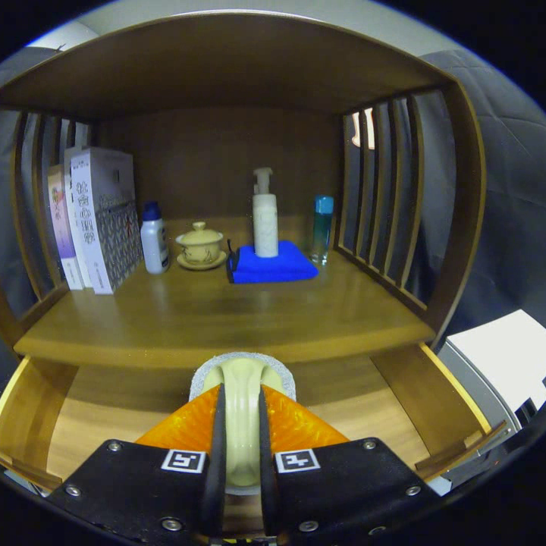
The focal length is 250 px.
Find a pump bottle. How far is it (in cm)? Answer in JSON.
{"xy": [266, 216], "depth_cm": 43.1}
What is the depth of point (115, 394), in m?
0.299
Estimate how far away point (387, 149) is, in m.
0.291
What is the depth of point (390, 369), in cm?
29.8
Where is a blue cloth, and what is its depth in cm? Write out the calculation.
Location: (271, 265)
Endpoints: (227, 266), (306, 259)
Size in the image = √((306 − 227)² + (266 − 259)²) = 79 px
Actual size ≈ 14.0 cm
Depth = focal length × actual size ÷ size in the image = 250 × 14.0 ÷ 79 = 44.3 cm
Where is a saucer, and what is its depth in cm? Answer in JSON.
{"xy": [204, 266], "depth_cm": 42.5}
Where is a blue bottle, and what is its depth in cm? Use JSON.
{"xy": [323, 224], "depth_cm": 43.6}
